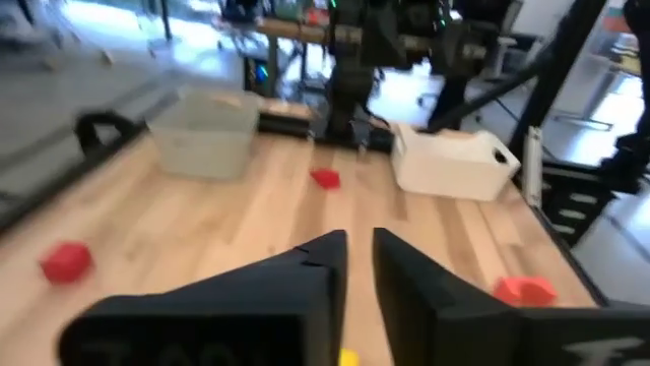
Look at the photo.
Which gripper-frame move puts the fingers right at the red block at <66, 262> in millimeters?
276 mm to the left, 130 mm down, 186 mm forward
